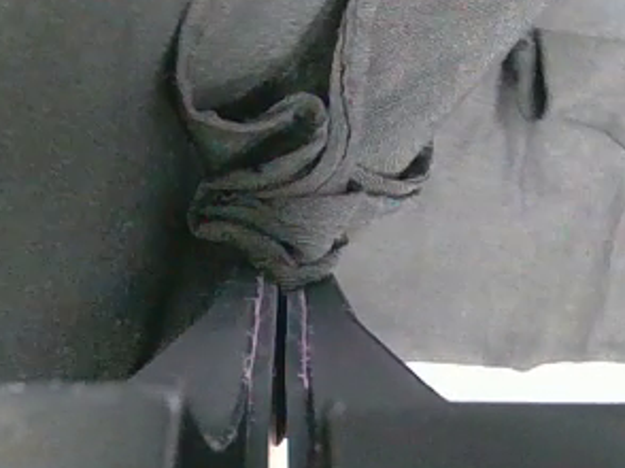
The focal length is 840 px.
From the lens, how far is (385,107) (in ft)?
0.479

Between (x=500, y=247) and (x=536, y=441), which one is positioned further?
(x=500, y=247)

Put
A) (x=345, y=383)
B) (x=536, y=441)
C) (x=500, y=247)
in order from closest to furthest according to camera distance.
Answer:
(x=536, y=441) < (x=345, y=383) < (x=500, y=247)

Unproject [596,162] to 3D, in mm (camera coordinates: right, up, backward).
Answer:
(76, 19, -222)

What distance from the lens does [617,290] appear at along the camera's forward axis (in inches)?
9.63

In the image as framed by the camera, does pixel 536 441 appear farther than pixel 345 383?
No

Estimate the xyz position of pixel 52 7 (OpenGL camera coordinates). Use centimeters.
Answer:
(-4.0, 3.4, -12.4)

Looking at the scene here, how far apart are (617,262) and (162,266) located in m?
0.145

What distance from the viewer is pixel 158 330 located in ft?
0.517

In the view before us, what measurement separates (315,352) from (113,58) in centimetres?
6.4

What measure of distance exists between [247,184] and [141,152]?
0.067 feet

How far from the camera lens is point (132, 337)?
0.504 ft

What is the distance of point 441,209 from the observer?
0.206 metres

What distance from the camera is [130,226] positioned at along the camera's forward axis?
0.479ft

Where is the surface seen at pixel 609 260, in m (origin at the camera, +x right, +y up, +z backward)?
(0.084, -0.007, -0.239)

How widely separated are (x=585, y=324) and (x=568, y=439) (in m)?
0.220

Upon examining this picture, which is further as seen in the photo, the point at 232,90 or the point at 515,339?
the point at 515,339

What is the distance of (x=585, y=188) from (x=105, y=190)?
13.6 centimetres

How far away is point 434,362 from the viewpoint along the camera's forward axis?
0.220m

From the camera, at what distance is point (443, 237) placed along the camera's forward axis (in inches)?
8.21

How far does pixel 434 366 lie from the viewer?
221 mm

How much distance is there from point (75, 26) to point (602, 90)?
0.135 m

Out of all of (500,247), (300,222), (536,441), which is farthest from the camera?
(500,247)
